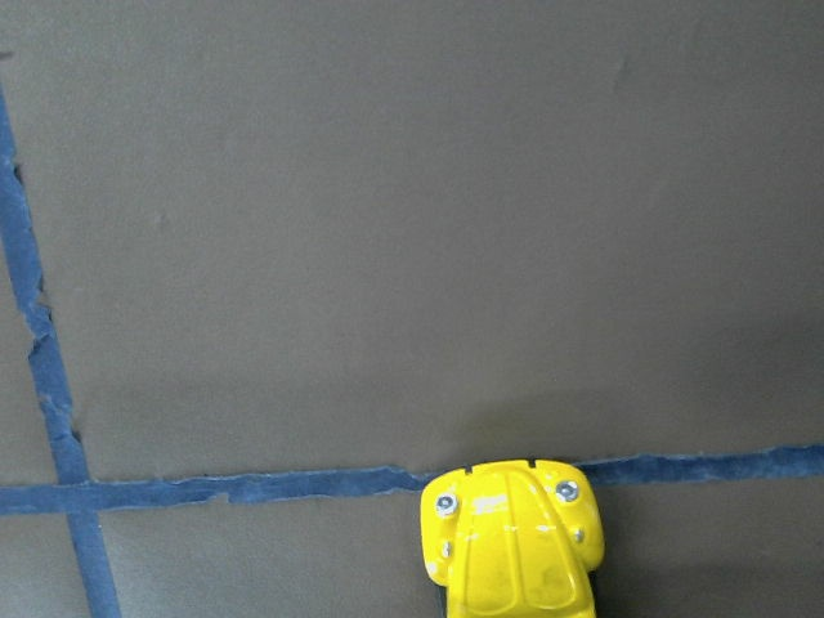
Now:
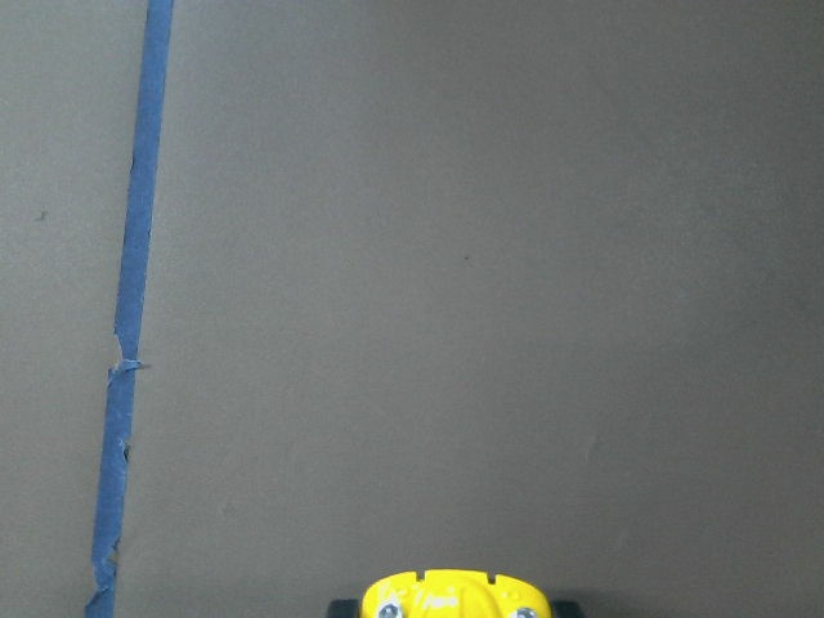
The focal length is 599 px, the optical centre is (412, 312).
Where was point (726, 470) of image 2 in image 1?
[795, 85]
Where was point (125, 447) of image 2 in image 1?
[17, 169]
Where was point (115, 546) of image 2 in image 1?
[42, 289]
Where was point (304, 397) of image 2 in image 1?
[229, 66]
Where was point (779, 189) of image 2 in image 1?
out of view
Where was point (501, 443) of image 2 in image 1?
[498, 91]
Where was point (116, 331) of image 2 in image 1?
out of view
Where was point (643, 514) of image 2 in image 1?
[684, 157]
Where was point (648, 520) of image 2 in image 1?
[691, 164]
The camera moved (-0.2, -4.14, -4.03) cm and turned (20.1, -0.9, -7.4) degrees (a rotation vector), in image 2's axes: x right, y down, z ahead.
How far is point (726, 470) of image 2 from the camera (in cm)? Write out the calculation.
Match in image 1: (795, 85)
Lens distortion: small
Corrected for the turn = (795, 85) rotated by (-20.1, 0.9, 7.4) degrees = (800, 352)
Shift in y = 352 - 470 = -118 px
Pixels from centre = 352 - 312 = 40 px
Depth = (focal length · move down - pixels from centre · move ahead) / shift = (599 · (-4.14) - 40 · (-4.03)) / (-118) = (-2479.86 - (-161.2)) / (-118) = -2318.66 / (-118) = 19.6 cm
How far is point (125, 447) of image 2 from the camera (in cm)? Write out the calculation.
Match in image 1: (17, 169)
Lens distortion: small
Corrected for the turn = (17, 169) rotated by (-20.1, 0.9, 7.4) degrees = (51, 335)
Shift in y = 335 - 447 = -112 px
Pixels from centre = 335 - 312 = 23 px
Depth = (focal length · move down - pixels from centre · move ahead) / shift = (599 · (-4.14) - 23 · (-4.03)) / (-112) = (-2479.86 - (-92.69)) / (-112) = -2387.17 / (-112) = 21.3 cm
